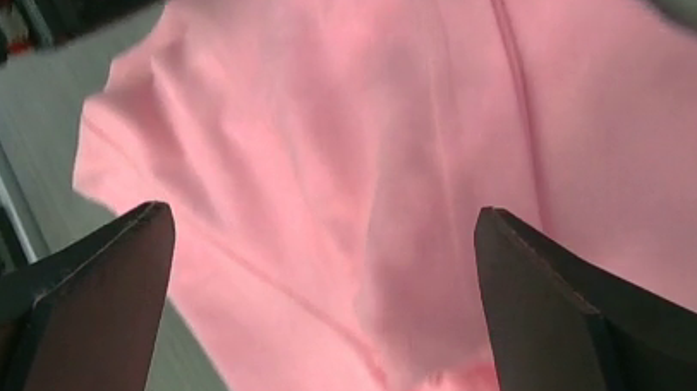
Q: What is the lateral distance, with direction, from the gripper tips to the cloth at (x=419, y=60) in meters? Answer in a sentence.
A: The lateral move that lines the hand up with the cloth is 0.028 m right.
Q: How far must the end effector move forward until its tips are level with the cloth in meters? Answer in a sentence.
A: The approach-axis offset between the TCP and the cloth is 0.061 m.
